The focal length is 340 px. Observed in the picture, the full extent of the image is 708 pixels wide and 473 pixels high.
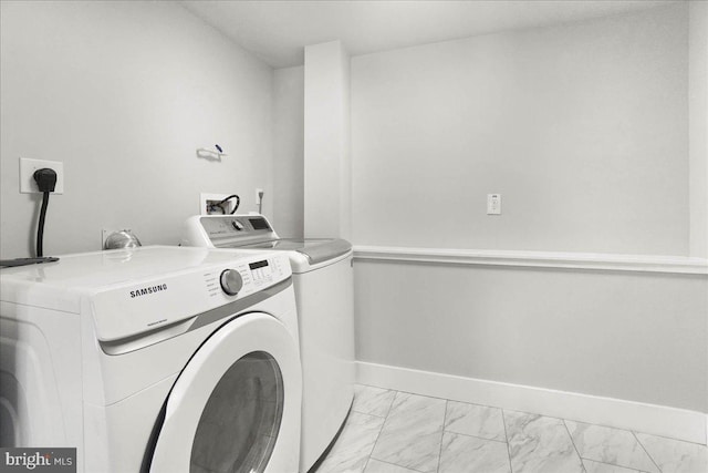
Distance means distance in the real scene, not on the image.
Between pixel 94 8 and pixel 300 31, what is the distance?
1.01 metres

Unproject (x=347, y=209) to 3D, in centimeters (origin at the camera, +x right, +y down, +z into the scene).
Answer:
(-4, -17, 221)

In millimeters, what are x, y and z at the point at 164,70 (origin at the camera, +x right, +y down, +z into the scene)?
(-911, -797, 1610)

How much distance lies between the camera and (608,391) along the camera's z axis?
175cm

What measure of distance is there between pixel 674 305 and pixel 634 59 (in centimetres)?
127

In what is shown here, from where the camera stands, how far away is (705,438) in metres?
1.58

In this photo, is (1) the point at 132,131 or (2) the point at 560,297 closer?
(1) the point at 132,131

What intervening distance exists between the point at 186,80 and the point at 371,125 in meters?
1.10

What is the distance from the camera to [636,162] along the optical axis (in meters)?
1.76

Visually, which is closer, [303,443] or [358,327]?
[303,443]

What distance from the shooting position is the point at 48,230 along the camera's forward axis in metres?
1.18

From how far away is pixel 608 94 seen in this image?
70.4 inches

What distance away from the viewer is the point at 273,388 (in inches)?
41.4

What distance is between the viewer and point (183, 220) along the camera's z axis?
1715 mm

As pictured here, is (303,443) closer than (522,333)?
Yes

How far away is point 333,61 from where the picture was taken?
2111mm

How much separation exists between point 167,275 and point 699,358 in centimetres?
231

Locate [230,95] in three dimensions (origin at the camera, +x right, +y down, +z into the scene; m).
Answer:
(-0.75, -0.86, 2.05)

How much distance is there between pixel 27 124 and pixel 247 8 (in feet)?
3.81

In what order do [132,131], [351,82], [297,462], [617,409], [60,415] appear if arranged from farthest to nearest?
[351,82]
[617,409]
[132,131]
[297,462]
[60,415]

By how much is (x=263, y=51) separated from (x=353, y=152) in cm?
88

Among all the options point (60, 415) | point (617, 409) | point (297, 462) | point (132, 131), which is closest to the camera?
point (60, 415)

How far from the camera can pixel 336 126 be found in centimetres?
210
